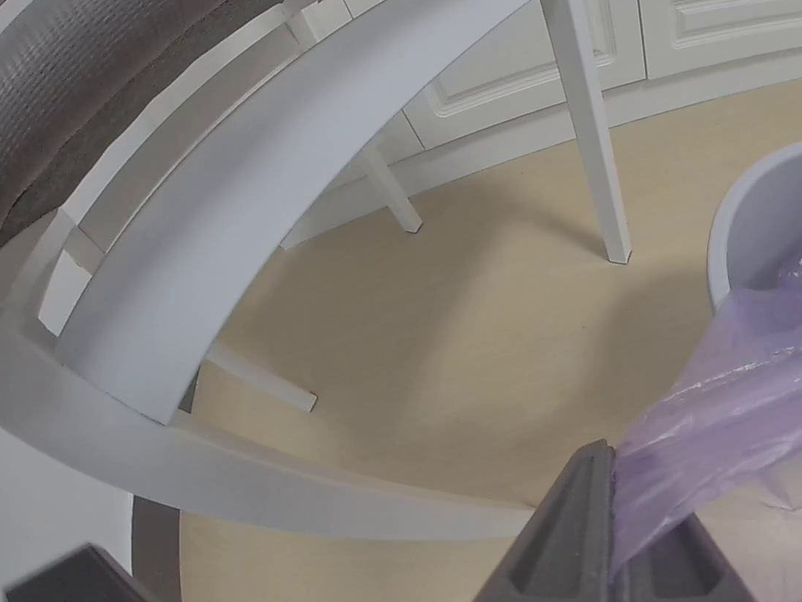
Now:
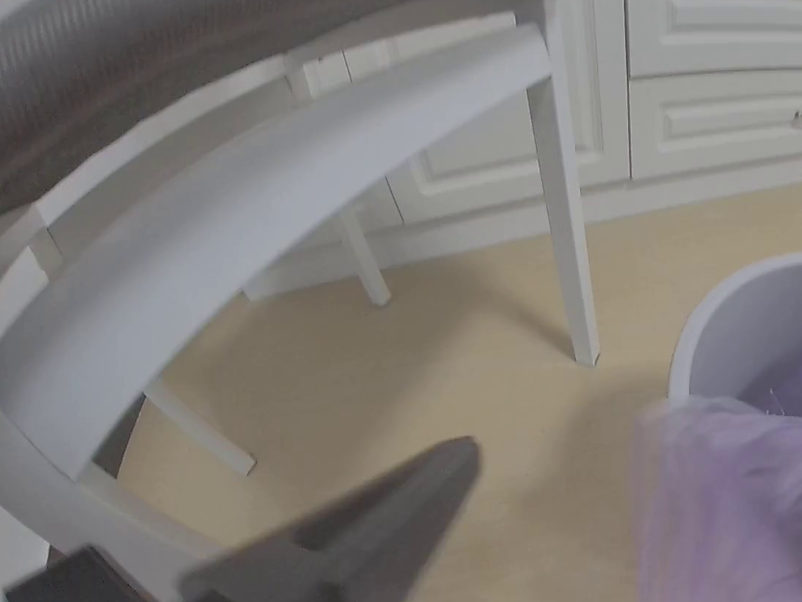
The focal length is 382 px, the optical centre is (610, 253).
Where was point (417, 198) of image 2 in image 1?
[434, 122]
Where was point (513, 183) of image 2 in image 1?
[530, 95]
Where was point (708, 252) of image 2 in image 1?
[730, 148]
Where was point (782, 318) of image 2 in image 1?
out of view
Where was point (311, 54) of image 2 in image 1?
out of view
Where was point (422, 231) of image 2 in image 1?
[444, 153]
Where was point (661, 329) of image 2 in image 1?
[689, 225]
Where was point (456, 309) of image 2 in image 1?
[487, 224]
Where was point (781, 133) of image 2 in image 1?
[799, 24]
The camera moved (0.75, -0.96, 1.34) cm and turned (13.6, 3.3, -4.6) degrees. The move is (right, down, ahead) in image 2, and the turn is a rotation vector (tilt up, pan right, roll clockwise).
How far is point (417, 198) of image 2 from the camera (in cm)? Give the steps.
In image 1: (434, 122)
Lens distortion: too large to triangulate
Depth: about 57.8 cm
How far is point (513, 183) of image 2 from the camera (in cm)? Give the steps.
In image 1: (530, 95)
Lens distortion: too large to triangulate
Depth: about 61.5 cm
